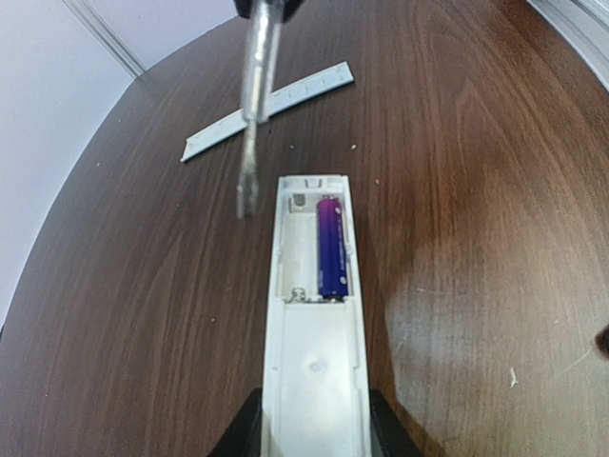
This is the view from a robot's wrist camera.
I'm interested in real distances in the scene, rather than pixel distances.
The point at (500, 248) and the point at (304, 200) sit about 0.079m from each other.
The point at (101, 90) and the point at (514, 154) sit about 0.756m from each other.
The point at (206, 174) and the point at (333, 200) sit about 0.132m from each other.
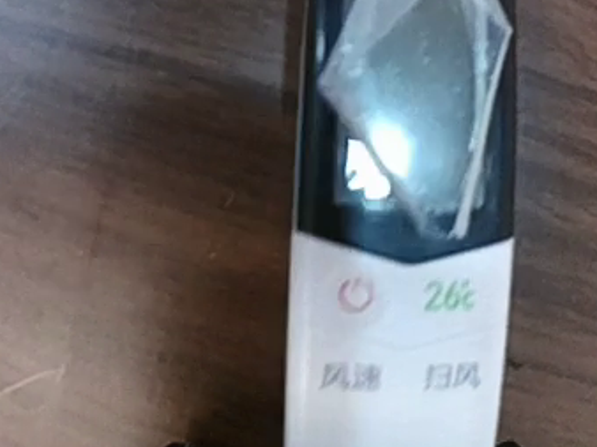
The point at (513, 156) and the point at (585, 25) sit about 0.044m from each other.
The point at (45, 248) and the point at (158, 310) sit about 0.023m from each other.
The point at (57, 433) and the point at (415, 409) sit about 0.067m from each other.
